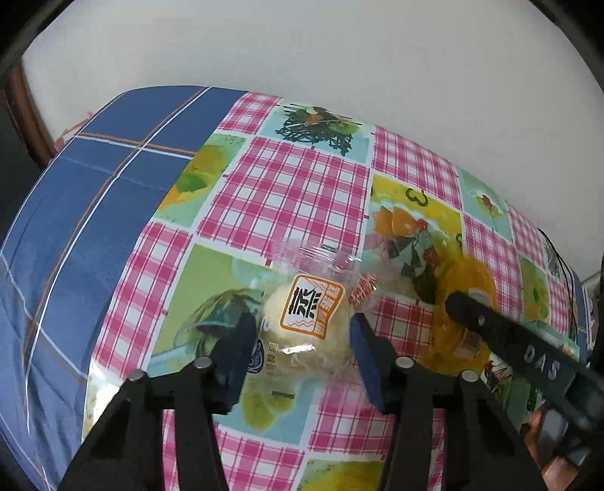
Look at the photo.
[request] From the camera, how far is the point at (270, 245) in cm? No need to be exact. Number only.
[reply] 17
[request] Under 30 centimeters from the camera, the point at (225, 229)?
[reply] Yes.
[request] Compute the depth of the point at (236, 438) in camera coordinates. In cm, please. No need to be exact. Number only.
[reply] 11
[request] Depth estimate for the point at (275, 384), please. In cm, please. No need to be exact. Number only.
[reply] 13
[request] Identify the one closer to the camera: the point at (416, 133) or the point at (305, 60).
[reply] point at (305, 60)
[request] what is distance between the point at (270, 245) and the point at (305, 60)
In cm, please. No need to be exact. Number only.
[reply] 24
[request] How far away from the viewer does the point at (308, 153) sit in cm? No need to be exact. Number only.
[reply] 21
